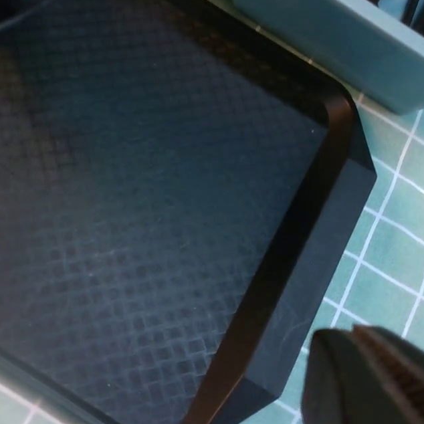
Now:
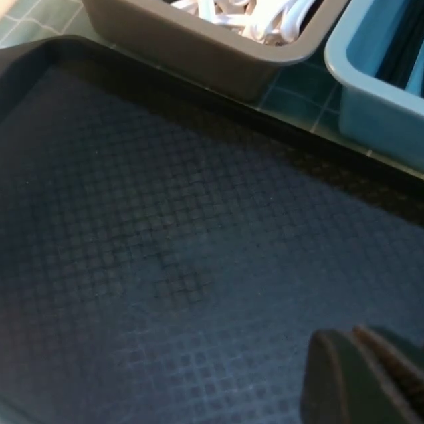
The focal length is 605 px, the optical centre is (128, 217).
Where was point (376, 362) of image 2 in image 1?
on the gripper
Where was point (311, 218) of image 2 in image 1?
[192, 89]
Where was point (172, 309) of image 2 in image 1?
[39, 170]
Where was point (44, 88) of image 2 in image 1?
out of view
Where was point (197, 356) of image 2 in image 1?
[61, 219]
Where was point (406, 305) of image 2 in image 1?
[270, 185]
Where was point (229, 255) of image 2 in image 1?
[104, 119]
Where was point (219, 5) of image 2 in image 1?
out of view
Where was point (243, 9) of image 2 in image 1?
out of view
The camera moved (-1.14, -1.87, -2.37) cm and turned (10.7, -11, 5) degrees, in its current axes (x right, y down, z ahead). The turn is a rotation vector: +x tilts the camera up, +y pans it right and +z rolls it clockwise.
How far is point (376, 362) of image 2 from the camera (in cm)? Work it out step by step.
In image 1: it moves with the camera, so can't triangulate
Estimated depth: about 9.6 cm
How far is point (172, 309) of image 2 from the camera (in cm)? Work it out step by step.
In image 1: (39, 170)
Lens distortion: small
Without the rotation = (39, 170) rotated by (-10.7, 11, -5) degrees = (157, 286)
Disparity in y = 286 - 309 = -23 px
Pixels from centre = 286 - 217 = 69 px
Depth = (focal length * move down - pixels from centre * move ahead) / disparity = (605 * (-1.87) - 69 * (-2.37)) / (-23) = (-1131.35 - (-163.53)) / (-23) = -967.82 / (-23) = 42.1 cm
